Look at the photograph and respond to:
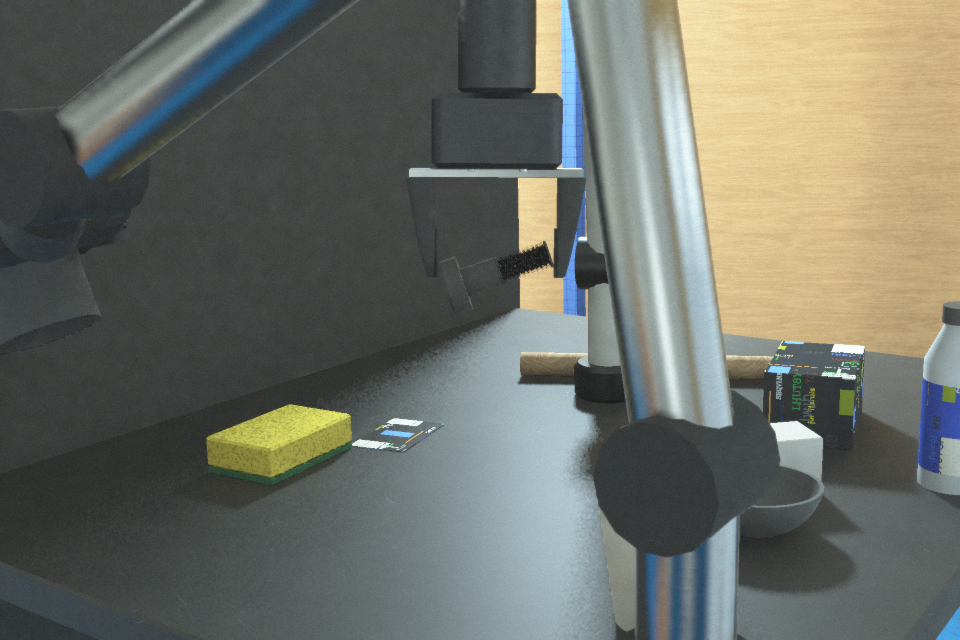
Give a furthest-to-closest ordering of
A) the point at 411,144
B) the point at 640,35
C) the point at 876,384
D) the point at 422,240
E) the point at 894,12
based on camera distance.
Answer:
the point at 894,12
the point at 411,144
the point at 876,384
the point at 422,240
the point at 640,35

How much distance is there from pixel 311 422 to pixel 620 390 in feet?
1.039

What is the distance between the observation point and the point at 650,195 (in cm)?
55.7

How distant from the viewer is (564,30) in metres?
2.427

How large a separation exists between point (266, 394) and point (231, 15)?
2.229 feet

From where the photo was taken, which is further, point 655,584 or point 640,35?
point 655,584

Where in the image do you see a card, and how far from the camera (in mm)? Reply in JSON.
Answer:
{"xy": [398, 435], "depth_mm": 1102}

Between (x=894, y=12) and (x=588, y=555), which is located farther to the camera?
(x=894, y=12)

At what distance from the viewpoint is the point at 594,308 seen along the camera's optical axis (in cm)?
118.6

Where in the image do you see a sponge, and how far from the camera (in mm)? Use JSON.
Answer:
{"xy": [279, 444], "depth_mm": 987}

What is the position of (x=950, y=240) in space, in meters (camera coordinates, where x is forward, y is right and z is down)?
(3.497, 1.363, -0.230)

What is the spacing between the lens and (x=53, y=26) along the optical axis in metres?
1.022

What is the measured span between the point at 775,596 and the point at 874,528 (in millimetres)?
144

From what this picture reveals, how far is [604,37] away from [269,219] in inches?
29.60

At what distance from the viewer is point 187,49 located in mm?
631

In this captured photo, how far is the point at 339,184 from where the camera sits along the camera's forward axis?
1332 millimetres

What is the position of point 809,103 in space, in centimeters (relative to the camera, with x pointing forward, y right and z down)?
(346.2, 94.5, -62.1)

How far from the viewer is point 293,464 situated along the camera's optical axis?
100.2cm

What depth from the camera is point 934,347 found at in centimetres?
92.7
